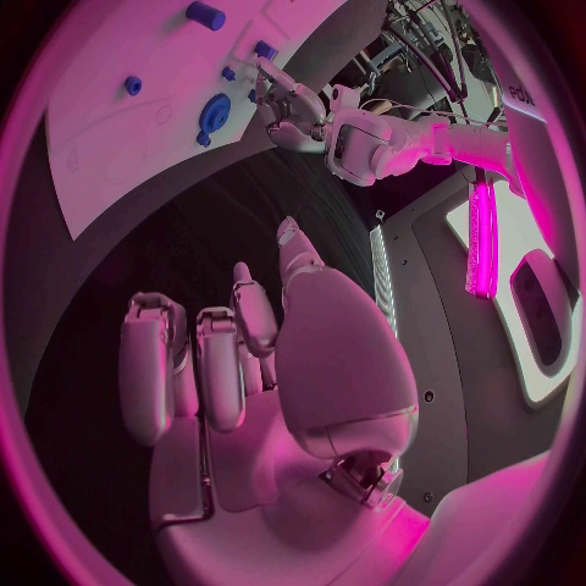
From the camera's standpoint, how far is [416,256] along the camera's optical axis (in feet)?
5.405

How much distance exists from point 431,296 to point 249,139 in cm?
181.0

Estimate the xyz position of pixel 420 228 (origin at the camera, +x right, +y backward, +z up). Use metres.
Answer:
(1.845, -1.796, 0.715)

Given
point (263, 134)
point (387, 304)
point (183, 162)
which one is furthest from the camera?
point (387, 304)

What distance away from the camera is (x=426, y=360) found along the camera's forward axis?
1.035 metres

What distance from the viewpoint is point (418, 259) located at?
5.303ft

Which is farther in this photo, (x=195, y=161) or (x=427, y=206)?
(x=427, y=206)

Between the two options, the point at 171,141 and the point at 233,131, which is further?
the point at 233,131

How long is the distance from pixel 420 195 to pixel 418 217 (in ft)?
1.777

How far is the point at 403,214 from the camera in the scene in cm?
225.2

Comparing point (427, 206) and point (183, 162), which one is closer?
point (183, 162)

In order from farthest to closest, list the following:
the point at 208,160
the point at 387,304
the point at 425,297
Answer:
the point at 387,304, the point at 425,297, the point at 208,160

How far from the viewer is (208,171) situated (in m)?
0.342

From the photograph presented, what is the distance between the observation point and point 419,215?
6.330 ft

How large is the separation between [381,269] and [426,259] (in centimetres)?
62.4

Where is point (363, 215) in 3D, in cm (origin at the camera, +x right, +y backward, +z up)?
(130.8, -258.7, 108.3)

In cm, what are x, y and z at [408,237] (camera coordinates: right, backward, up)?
(169.8, -191.9, 62.8)

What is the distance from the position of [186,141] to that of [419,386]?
64.25 inches

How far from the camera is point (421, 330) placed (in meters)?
1.203

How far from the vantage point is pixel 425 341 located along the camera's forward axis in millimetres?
1123

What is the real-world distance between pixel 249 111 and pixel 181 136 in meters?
0.180

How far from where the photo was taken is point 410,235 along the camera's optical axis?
1.903m

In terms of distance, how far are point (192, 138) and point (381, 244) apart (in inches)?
105.20
